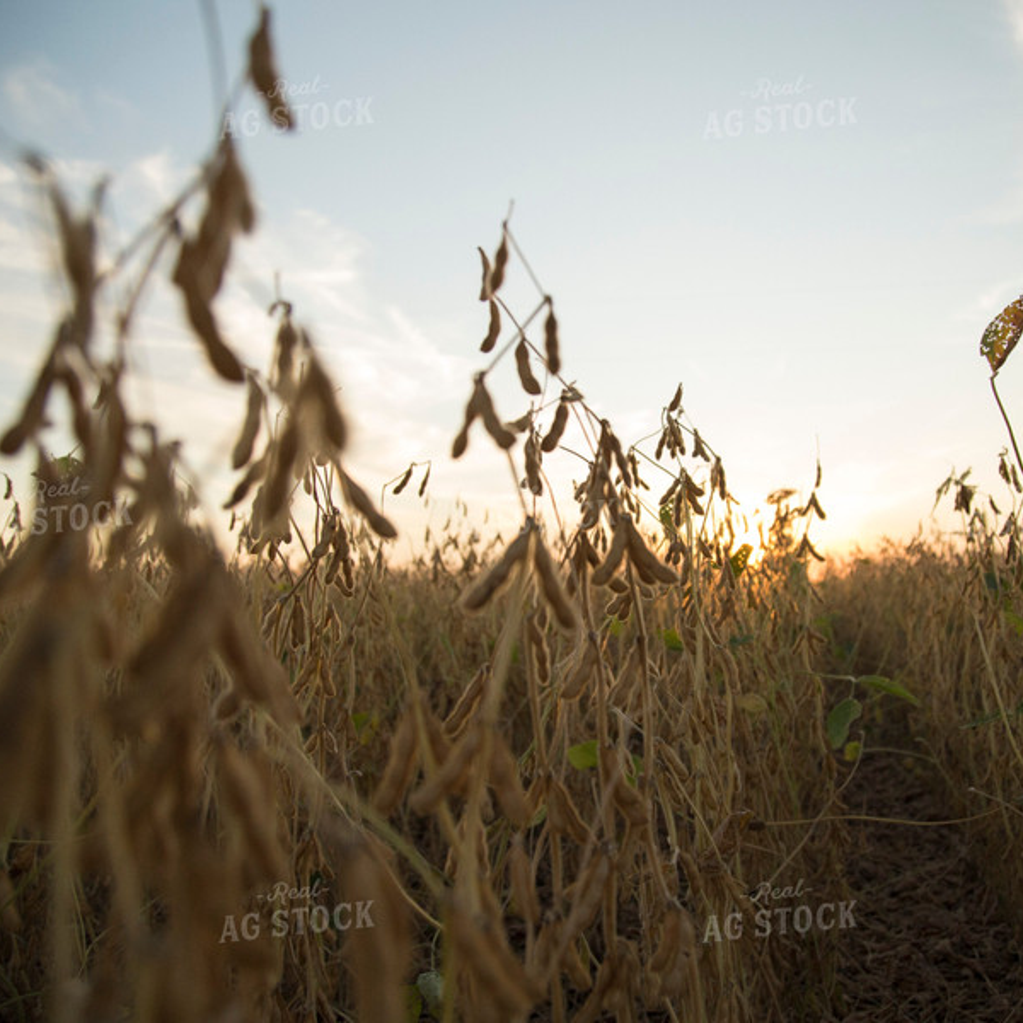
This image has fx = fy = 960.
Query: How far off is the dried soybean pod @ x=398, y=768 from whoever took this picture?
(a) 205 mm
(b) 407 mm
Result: b
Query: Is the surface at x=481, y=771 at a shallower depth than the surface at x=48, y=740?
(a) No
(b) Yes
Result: a
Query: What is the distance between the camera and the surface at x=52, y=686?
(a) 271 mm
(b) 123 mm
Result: a
